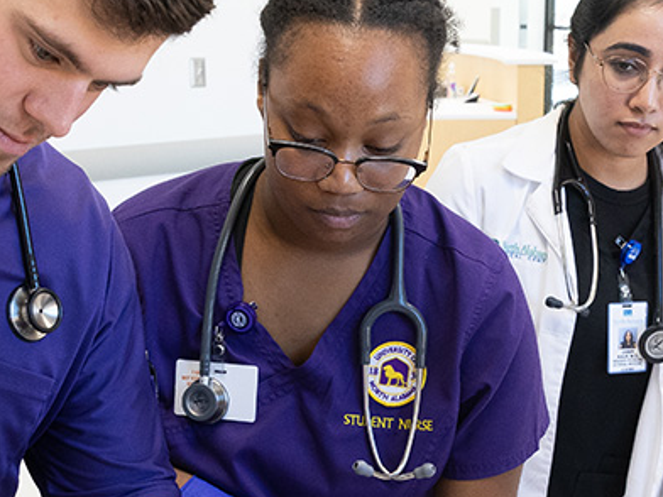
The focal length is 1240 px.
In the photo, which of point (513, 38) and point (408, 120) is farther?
point (513, 38)

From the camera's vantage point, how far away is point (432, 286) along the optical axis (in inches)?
53.7

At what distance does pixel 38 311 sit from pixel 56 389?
0.09 metres

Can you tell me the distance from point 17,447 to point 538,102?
5818 mm

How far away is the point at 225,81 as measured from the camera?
13.4ft

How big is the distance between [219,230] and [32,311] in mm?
322

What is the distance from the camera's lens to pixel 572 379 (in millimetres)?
1809

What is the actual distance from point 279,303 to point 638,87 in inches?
30.1

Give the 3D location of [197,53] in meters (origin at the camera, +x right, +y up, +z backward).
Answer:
(-0.43, 0.62, -3.98)

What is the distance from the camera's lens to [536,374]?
1.38 m

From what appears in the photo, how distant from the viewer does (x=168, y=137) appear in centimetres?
398

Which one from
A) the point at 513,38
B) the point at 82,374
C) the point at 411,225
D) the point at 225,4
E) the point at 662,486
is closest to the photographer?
the point at 82,374

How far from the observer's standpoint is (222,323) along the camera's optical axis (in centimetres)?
133

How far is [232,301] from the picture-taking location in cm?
134

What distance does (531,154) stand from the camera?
1.94 meters

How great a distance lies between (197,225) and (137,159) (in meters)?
2.53

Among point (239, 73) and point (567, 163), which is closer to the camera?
point (567, 163)

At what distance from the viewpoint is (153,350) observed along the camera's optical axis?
135 cm

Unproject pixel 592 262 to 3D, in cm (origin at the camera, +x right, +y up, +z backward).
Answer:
(38, -2, -184)

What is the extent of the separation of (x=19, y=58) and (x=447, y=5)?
24.1 inches

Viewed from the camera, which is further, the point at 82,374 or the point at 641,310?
the point at 641,310

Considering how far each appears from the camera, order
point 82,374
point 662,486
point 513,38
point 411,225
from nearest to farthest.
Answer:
point 82,374 < point 411,225 < point 662,486 < point 513,38

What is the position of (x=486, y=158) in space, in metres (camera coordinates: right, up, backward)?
(0.24, 0.14, -1.98)
